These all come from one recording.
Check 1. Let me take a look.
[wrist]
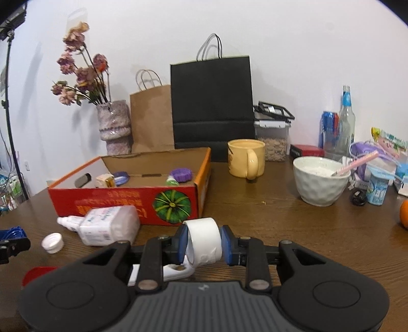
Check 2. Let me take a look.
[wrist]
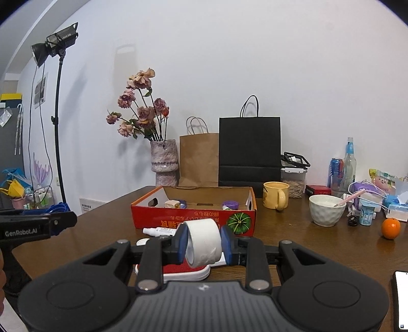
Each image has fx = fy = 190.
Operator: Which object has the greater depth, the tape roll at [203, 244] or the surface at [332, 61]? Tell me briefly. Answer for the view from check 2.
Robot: The surface at [332, 61] is further.
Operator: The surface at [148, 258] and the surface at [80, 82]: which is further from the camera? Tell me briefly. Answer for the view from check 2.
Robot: Probably the surface at [80, 82].
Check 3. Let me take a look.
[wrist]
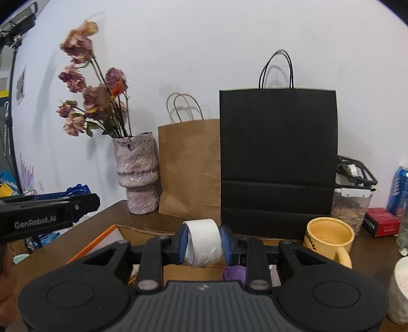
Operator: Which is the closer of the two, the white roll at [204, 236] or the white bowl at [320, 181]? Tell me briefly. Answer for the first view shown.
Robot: The white roll, it seems.
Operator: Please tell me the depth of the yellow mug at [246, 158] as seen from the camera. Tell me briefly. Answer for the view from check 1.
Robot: It's roughly 42.5 centimetres from the lens.
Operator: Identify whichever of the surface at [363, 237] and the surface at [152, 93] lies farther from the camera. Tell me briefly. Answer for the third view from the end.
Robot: The surface at [152, 93], I'd say.
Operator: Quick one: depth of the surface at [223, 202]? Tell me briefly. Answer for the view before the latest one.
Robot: Somewhere near 63.2 centimetres.
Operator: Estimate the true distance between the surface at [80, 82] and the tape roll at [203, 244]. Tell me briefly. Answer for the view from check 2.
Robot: Somewhere around 159.3 centimetres.
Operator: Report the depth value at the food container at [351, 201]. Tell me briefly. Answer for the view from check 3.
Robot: 32.0 centimetres from the camera.
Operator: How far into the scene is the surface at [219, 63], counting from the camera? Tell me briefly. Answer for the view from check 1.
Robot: 46.7 centimetres.
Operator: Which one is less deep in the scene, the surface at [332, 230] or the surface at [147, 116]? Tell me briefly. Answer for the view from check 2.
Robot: Going with the surface at [332, 230].
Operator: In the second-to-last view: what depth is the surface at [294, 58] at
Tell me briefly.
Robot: Looks like 65.6 centimetres.
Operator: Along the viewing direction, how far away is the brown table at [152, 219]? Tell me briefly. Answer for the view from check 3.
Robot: About 52.7 centimetres from the camera.
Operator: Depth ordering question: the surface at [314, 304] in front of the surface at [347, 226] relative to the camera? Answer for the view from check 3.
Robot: yes
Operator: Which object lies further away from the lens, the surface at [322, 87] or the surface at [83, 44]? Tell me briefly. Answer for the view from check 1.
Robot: The surface at [322, 87].
